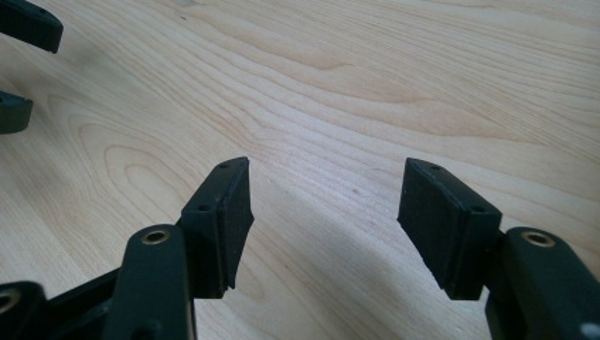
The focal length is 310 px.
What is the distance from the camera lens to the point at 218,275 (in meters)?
0.075

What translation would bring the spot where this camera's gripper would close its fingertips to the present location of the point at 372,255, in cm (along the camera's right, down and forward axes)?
(2.1, 2.9, 1.3)

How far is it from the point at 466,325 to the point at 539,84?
13.3cm

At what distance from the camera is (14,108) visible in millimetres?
142

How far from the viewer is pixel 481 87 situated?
16.6 cm

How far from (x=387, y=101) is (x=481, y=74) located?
0.056m

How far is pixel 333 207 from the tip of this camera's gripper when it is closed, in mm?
29

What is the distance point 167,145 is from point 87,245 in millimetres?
62

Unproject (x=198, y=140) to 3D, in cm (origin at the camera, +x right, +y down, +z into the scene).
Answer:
(-5.5, -1.6, 16.8)

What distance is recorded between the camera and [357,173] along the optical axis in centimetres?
14.6

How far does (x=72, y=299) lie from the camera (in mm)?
63

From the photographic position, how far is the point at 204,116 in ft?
0.582

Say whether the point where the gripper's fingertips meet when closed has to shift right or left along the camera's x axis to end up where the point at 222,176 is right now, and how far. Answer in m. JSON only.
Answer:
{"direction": "left", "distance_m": 0.031}

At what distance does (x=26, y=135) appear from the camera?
0.186 m

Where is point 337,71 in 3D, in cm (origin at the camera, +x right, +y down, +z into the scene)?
(2.3, -5.9, 18.5)

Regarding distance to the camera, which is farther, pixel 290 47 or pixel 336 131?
pixel 290 47

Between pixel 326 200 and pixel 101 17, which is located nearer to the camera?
pixel 326 200

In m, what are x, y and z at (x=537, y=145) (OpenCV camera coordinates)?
(0.112, -0.012, 0.144)

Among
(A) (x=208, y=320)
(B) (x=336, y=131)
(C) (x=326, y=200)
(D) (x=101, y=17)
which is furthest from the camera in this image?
(D) (x=101, y=17)

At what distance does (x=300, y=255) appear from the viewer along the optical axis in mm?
129

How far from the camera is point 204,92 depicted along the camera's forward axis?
18.8cm

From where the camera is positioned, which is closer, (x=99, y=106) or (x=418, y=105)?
(x=418, y=105)

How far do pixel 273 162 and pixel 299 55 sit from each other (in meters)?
0.081

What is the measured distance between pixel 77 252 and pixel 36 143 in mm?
86

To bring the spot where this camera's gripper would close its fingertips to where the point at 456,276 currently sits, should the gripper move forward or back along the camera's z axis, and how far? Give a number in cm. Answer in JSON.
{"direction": "back", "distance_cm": 3.7}

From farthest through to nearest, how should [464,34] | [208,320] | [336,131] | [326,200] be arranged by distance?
1. [464,34]
2. [336,131]
3. [326,200]
4. [208,320]

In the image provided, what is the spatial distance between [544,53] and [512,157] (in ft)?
0.262
